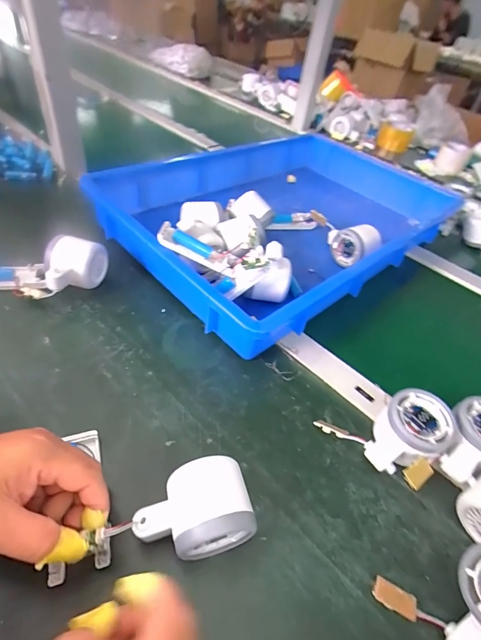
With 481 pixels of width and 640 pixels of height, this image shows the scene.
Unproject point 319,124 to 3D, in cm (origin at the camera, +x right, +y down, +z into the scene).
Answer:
(23.3, -57.6, 102.1)

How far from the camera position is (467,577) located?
24.7 centimetres

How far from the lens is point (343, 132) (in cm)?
99.1

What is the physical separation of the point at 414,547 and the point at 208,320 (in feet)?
0.92

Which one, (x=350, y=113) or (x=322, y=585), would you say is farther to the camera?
(x=350, y=113)

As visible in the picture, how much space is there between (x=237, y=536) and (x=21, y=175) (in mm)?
662

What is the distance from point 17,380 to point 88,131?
1.27 m

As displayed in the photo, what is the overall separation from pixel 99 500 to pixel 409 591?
0.796 feet

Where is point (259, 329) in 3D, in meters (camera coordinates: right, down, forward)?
(0.018, 0.009, 0.335)

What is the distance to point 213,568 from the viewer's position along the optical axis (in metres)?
0.26

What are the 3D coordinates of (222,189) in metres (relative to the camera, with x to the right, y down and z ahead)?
(-0.035, -0.250, 0.664)

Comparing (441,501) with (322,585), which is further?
(441,501)

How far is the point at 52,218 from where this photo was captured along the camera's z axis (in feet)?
1.81

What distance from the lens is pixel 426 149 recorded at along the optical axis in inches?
40.40

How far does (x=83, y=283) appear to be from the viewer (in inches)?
16.81

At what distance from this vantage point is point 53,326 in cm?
39.9

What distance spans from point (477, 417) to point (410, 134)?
943mm

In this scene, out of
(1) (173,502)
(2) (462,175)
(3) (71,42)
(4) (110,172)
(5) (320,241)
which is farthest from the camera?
(3) (71,42)

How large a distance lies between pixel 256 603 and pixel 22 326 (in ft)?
1.17

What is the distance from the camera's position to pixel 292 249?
553mm

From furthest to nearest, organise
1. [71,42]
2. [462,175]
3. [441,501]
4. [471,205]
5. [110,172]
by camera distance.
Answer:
[71,42]
[462,175]
[471,205]
[110,172]
[441,501]

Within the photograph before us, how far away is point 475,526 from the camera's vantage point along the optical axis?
28.7 cm

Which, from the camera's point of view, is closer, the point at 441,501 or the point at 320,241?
the point at 441,501
